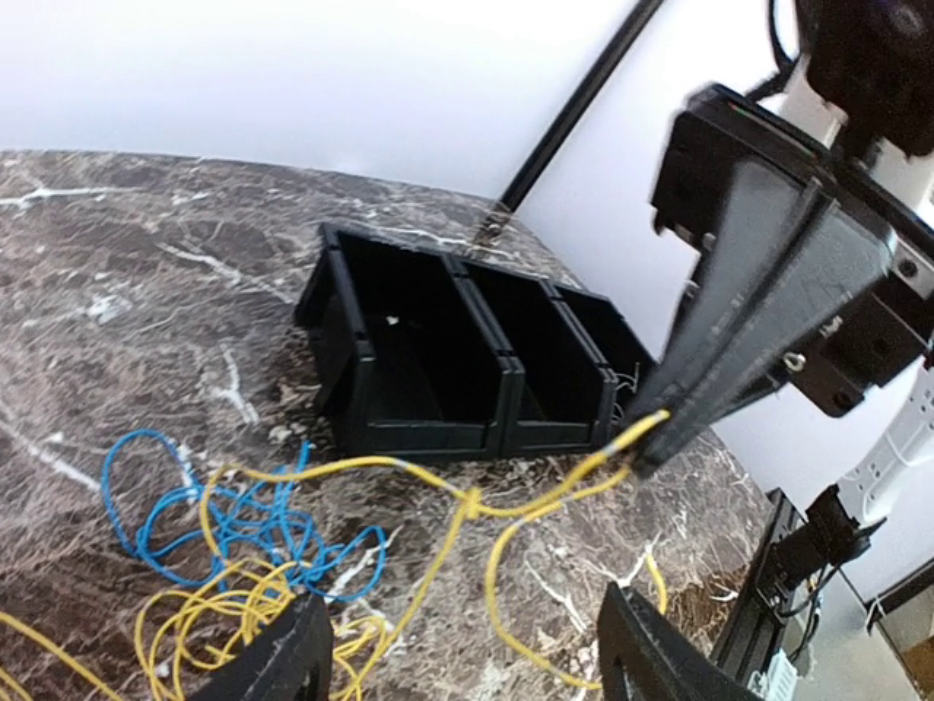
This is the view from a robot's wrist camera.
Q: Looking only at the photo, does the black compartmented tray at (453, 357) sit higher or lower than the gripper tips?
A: Higher.
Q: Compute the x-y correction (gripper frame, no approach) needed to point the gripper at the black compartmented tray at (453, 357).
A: Left: 5 mm and down: 77 mm.
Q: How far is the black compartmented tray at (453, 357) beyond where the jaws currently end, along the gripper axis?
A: 299 mm.
